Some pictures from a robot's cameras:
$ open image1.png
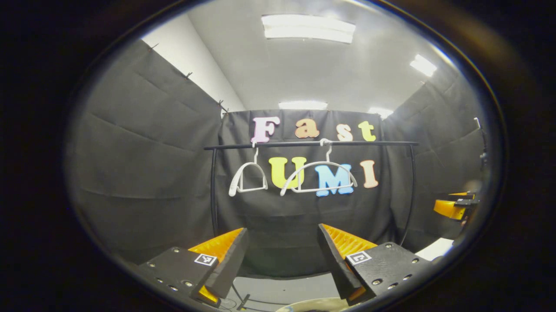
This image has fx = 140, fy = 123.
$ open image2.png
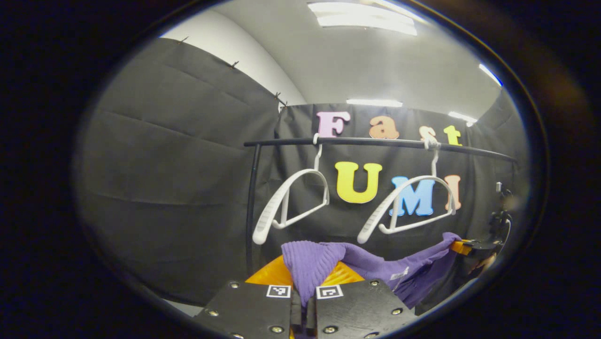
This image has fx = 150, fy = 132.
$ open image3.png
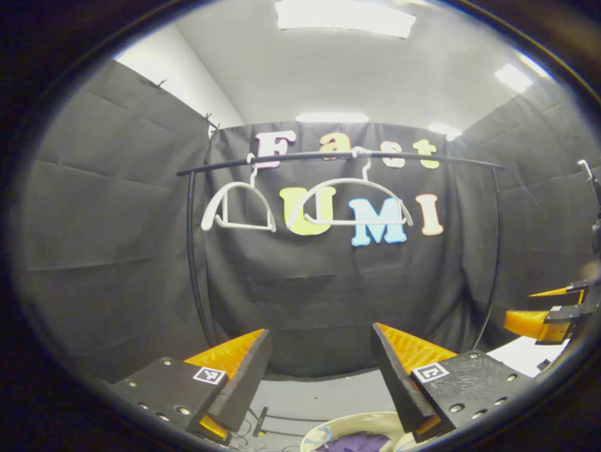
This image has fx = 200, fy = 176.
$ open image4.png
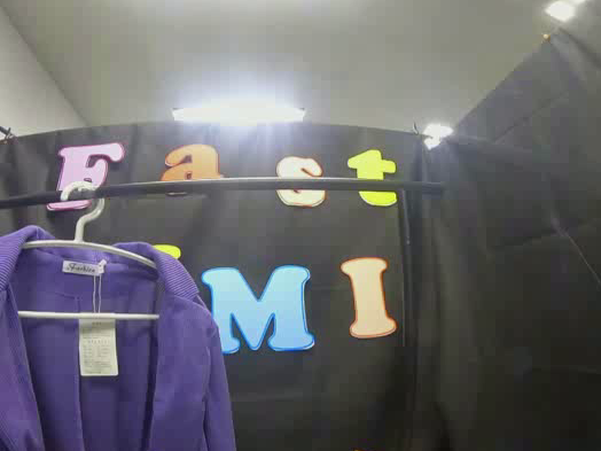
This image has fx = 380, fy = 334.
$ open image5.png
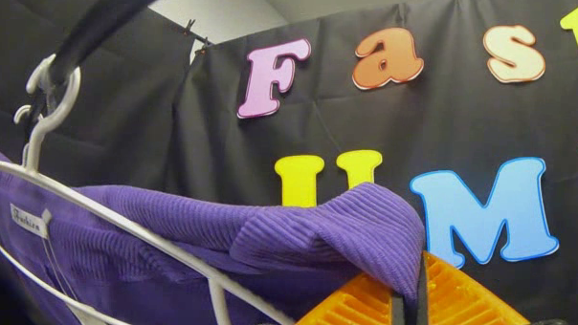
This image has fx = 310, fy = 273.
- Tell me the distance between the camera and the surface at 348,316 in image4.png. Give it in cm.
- Approx. 115.4 centimeters
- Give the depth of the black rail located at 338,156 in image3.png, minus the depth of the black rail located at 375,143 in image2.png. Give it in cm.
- 14.8 centimeters
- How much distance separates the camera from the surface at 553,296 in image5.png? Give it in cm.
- Approx. 46.3 centimeters
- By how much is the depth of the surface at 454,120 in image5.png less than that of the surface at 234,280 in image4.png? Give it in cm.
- 43.4 centimeters
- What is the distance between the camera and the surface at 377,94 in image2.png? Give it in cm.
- Approx. 219.3 centimeters
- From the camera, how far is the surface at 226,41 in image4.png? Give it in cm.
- Approx. 234.5 centimeters
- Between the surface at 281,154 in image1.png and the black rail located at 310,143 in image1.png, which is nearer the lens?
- The black rail located at 310,143 in image1.png
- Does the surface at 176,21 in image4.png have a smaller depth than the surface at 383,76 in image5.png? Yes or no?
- No
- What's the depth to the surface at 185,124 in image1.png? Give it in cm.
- Approx. 92.5 centimeters
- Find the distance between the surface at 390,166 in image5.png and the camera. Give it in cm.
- Approx. 78.1 centimeters
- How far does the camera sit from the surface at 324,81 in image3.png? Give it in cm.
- Approx. 196.4 centimeters
